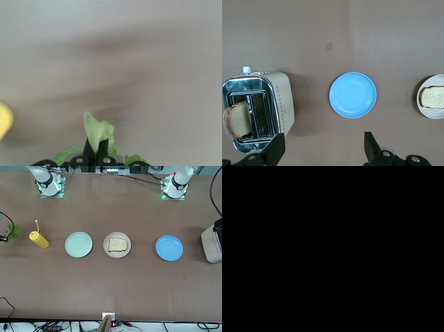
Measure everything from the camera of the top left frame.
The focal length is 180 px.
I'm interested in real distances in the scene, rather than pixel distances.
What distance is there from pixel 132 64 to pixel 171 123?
133 millimetres

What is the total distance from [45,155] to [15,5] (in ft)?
0.829

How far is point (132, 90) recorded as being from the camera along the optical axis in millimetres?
301

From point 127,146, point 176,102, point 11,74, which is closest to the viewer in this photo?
point 11,74

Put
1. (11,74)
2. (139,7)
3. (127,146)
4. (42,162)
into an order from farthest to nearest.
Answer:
(127,146)
(11,74)
(139,7)
(42,162)

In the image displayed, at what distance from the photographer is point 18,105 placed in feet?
0.972

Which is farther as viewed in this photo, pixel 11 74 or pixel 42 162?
pixel 11 74

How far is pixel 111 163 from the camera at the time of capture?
4.55 inches

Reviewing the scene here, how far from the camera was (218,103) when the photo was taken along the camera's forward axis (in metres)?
0.322

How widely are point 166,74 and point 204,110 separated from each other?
0.344 feet

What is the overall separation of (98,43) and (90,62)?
32mm

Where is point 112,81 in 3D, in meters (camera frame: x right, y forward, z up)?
(0.003, 0.293, 0.002)

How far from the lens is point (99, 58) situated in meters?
0.278

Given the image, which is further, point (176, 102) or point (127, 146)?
point (127, 146)

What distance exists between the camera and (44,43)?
265 mm

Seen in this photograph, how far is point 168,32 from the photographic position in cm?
27.2

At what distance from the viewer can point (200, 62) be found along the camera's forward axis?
0.959 ft

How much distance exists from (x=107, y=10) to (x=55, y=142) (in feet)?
0.786

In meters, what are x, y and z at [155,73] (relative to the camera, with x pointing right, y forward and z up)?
(0.070, 0.293, 0.015)

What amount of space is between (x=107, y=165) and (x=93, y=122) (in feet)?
0.114

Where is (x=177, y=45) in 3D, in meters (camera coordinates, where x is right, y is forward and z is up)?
(0.102, 0.280, 0.058)

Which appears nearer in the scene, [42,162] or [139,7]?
[42,162]

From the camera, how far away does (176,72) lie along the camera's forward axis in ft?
0.970
